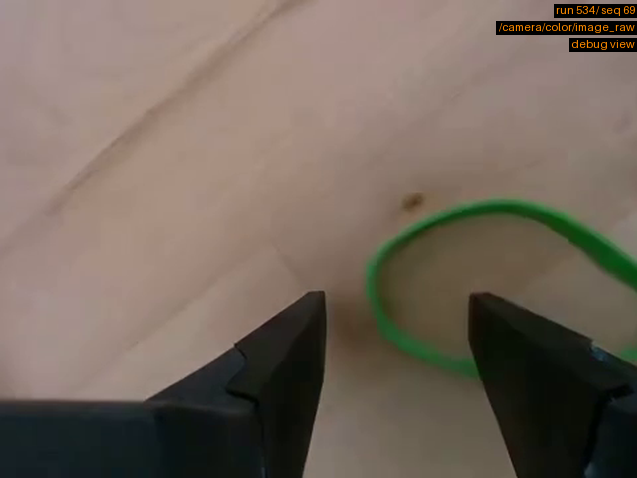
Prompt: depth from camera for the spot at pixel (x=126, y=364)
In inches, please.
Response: 4.9 in

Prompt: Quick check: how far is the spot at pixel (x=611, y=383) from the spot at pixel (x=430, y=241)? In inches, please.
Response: 2.0 in

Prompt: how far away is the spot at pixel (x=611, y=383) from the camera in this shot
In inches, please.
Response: 2.3 in

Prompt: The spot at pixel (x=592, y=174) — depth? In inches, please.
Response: 3.7 in

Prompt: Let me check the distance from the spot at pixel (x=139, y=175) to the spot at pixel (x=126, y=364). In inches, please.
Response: 2.1 in

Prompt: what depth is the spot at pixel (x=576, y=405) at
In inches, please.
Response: 2.4 in

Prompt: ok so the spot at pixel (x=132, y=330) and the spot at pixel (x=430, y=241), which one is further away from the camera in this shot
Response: The spot at pixel (x=132, y=330)

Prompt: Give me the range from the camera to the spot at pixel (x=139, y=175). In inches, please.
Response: 4.7 in

